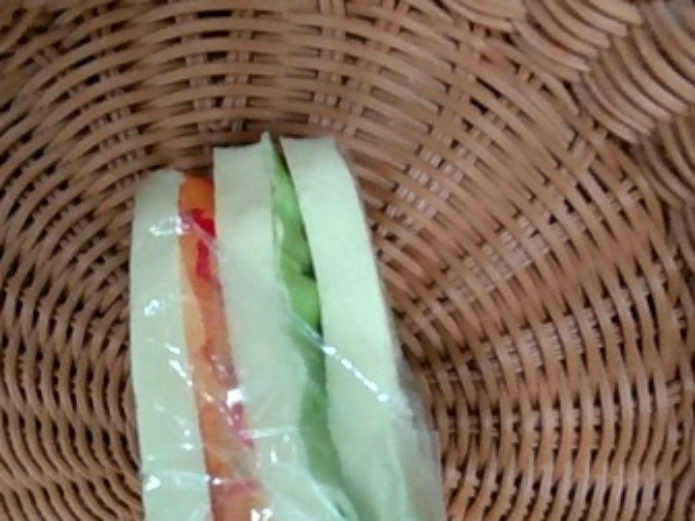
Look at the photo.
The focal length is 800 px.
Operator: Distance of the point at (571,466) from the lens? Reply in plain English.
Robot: Approximately 20.4 centimeters.
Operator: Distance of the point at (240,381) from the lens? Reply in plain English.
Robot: Approximately 14.6 centimeters.
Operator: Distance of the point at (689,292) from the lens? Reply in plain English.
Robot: Approximately 19.1 centimeters.
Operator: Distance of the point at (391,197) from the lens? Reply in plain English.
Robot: Approximately 18.5 centimeters.
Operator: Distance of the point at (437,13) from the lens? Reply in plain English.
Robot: Approximately 17.9 centimeters.
